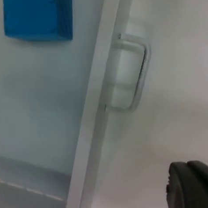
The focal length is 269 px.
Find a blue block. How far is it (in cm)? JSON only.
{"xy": [38, 18], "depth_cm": 24.2}
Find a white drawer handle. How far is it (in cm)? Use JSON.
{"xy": [142, 75], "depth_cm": 26.3}
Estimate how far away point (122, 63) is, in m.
0.273
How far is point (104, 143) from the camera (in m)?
0.290
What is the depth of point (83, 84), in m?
0.290
